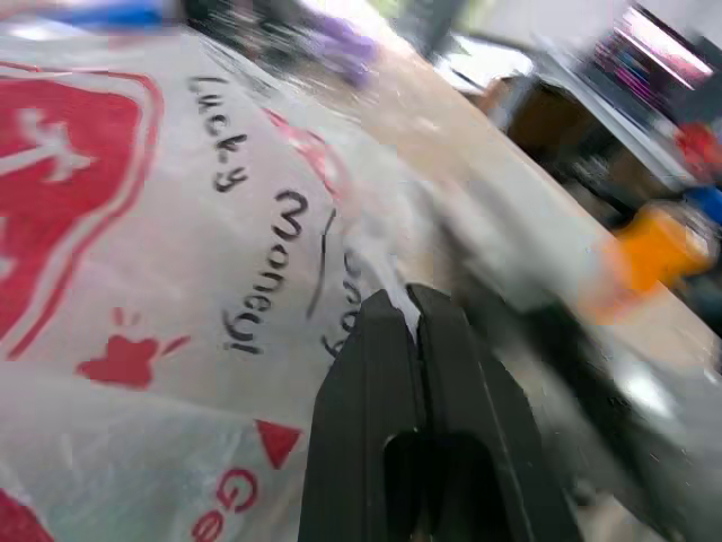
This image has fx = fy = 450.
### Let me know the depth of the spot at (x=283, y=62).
41.2 centimeters

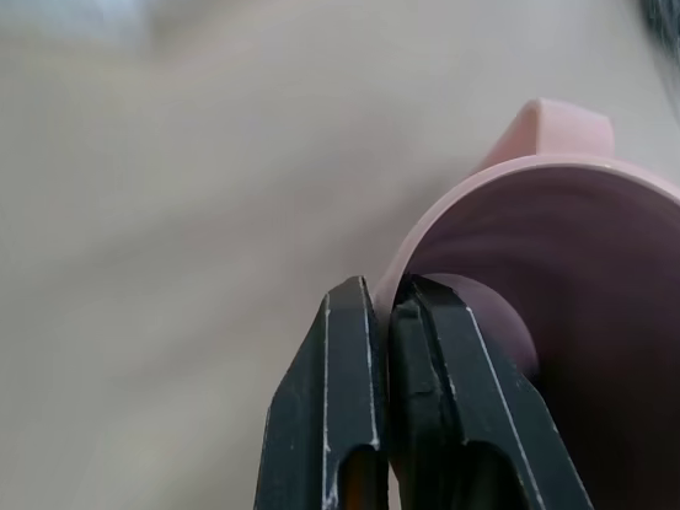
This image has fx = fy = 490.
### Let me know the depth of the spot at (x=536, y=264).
11.8 centimeters

